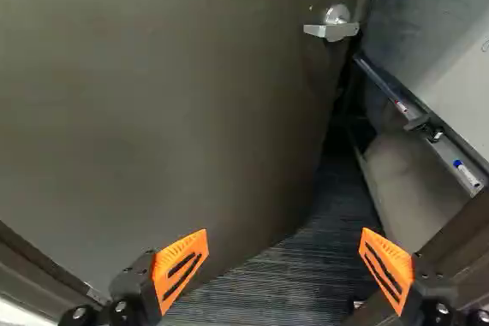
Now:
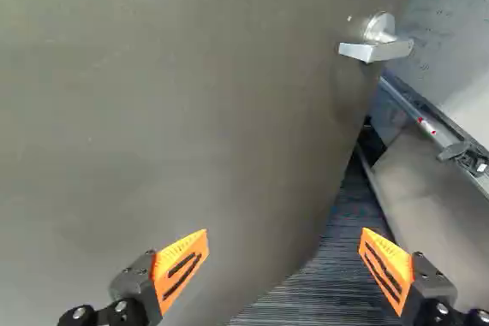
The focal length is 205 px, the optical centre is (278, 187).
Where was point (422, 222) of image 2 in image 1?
[401, 195]
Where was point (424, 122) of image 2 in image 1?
[399, 103]
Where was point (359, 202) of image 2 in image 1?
[349, 183]
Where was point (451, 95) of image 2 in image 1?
[420, 78]
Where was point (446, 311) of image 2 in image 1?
on the gripper
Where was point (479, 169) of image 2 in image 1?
[435, 137]
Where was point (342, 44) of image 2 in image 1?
[305, 26]
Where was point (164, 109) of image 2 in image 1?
[187, 60]
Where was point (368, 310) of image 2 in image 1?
[348, 268]
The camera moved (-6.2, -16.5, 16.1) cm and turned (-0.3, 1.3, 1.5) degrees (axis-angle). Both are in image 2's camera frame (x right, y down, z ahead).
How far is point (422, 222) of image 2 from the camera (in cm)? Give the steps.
In image 1: (401, 195)
Lens distortion: small
With the camera's turn undone = (401, 195) rotated by (0.3, -1.3, -1.5) degrees = (395, 191)
Parallax in y = 191 - 222 = -31 px
Pixels from centre = 191 - 187 = 4 px
Depth = (focal length × move down - pixels from centre × move ahead) / parallax = (205 × (-16.5) - 4 × 16.1) / (-31) = (-3382.5 - 64.4) / (-31) = -3446.9 / (-31) = 111.2 cm
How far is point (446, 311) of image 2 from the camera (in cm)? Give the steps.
In image 1: it moves with the camera, so can't triangulate
Depth by eye ≈ 10.2 cm
